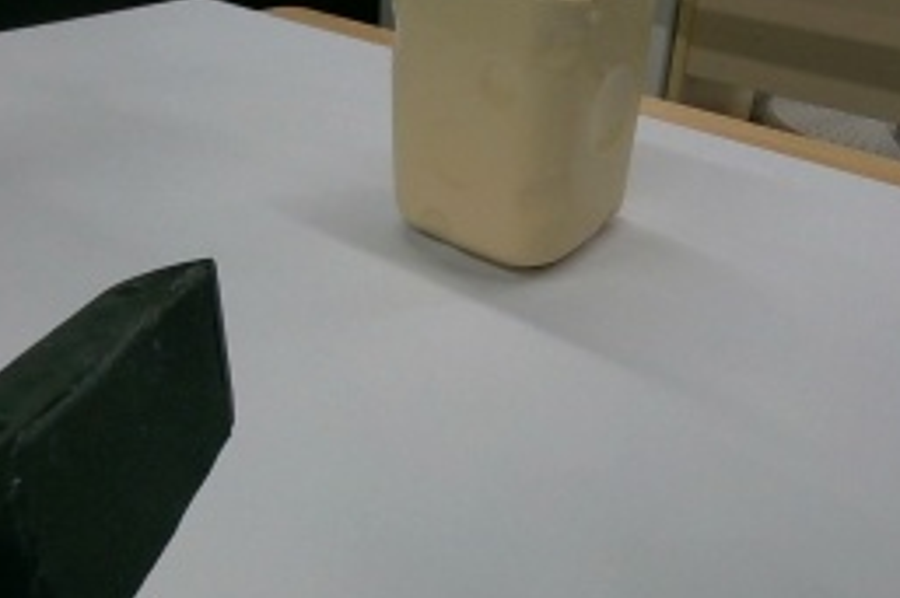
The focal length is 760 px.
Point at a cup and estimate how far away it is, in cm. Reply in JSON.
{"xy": [520, 57], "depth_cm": 25.5}
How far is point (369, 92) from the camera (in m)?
0.480
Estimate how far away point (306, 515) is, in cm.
19.6
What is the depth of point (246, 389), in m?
0.235
